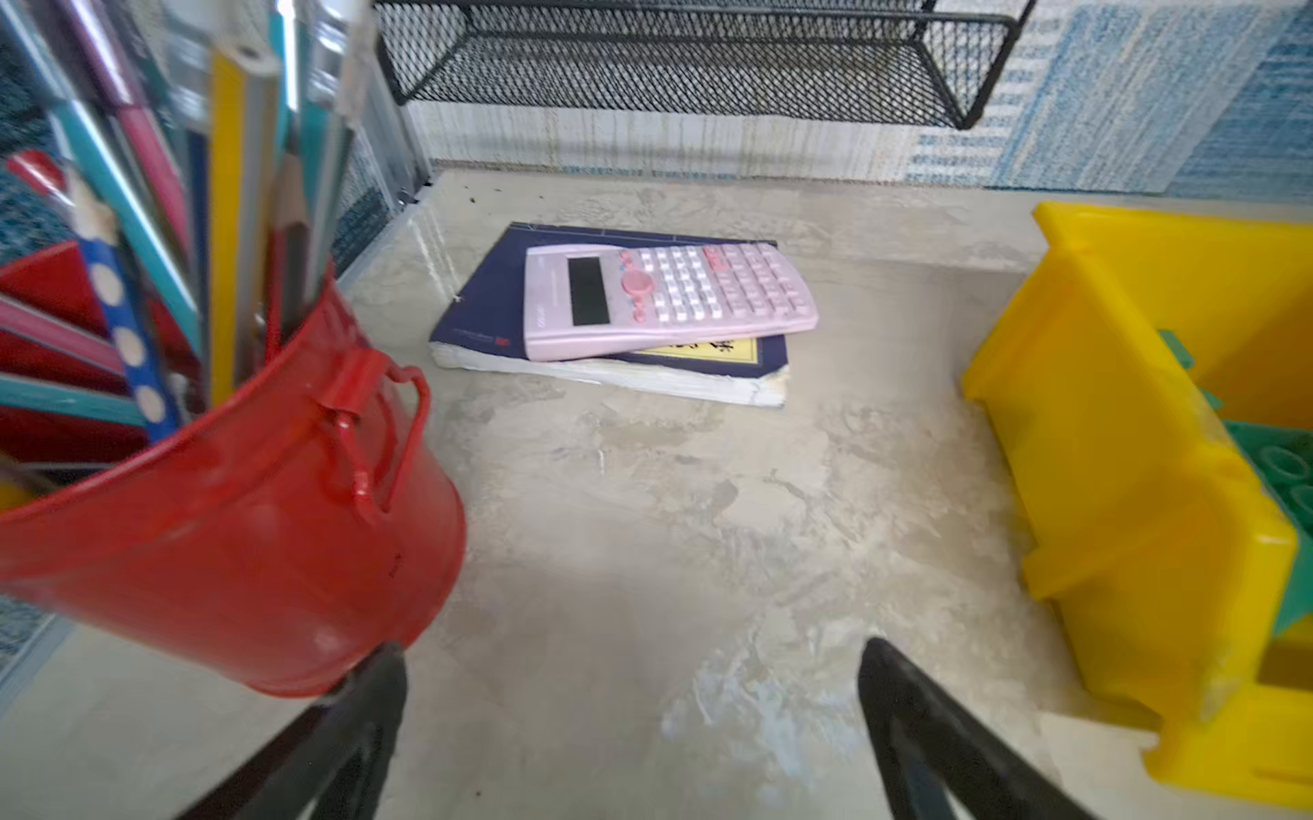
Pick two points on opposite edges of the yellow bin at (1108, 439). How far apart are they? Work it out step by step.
Physical size ≈ 17.1 cm
Edge pixels: (1137, 210), (1137, 725)
Apparent size = 725 - 210 = 515 px
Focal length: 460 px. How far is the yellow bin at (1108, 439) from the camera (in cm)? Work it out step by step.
Depth = focal length × physical size / apparent size = 460 × 17.1 / 515 = 15.3 cm
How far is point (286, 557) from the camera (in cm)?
11.0
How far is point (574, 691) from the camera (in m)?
0.154
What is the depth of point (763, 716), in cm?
14.9
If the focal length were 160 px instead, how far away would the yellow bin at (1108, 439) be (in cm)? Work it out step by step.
Depth = focal length × physical size / apparent size = 160 × 17.1 / 515 = 5.3 cm
